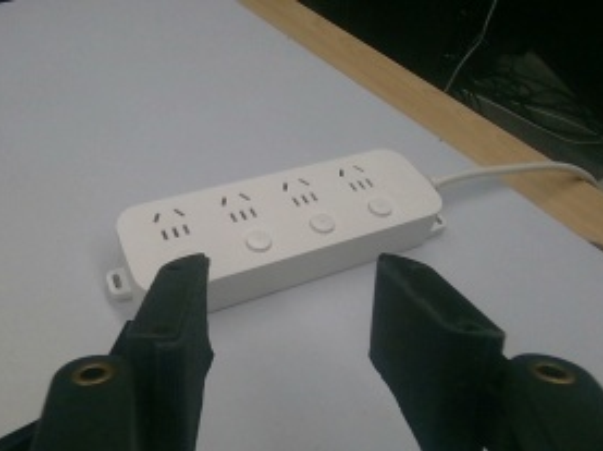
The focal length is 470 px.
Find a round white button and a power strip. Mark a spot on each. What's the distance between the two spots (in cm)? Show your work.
Round white button: at (257, 238), depth ≈ 26.7 cm
Power strip: at (288, 225), depth ≈ 27.6 cm
Gap in the image plane ≈ 2.0 cm
Depth gap = 27.6 − 26.7 = 0.9 cm
Straight-line distance = √(gap in the image plane² + depth gap²) = √(2.0² + 0.9²) = 2.2 cm
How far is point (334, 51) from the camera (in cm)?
50.1
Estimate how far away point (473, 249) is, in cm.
32.0
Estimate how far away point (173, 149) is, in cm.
36.0
